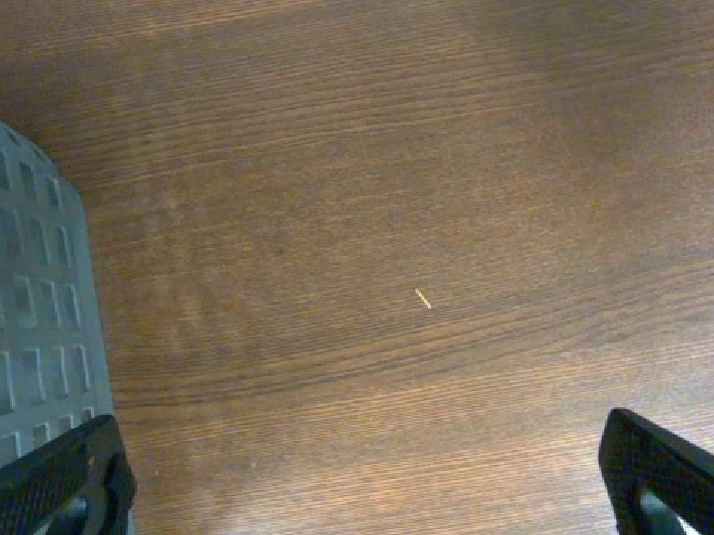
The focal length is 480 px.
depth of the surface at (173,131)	34.6 centimetres
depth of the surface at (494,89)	33.6 centimetres
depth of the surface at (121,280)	33.6 centimetres
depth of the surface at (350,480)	31.4 centimetres
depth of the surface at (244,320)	32.8 centimetres
